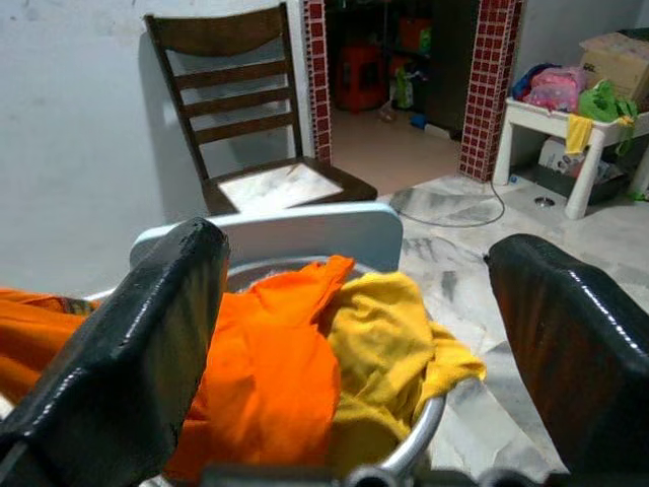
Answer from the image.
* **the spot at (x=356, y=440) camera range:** 35 centimetres.
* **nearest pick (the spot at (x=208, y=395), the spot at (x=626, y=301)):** The spot at (x=626, y=301).
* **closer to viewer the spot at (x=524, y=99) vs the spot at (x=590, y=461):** The spot at (x=590, y=461).
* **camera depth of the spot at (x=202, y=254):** 8 centimetres.
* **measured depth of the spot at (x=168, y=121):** 114 centimetres.
